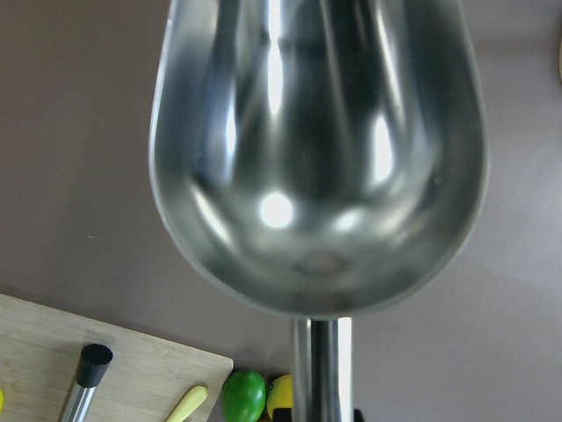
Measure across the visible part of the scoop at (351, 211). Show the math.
Physical size ≈ 9.9 cm
Endpoints: (159, 211), (477, 211)
Size in the image = 477 - 159 = 318 px
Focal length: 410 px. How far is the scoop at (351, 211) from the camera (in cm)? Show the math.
Depth = focal length · physical size / size in the image = 410 · 9.9 / 318 = 12.8 cm
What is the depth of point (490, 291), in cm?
52.9
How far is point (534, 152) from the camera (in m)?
0.474
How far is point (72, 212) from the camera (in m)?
0.406
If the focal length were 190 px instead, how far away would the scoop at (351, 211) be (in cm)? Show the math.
Depth = focal length · physical size / size in the image = 190 · 9.9 / 318 = 5.9 cm
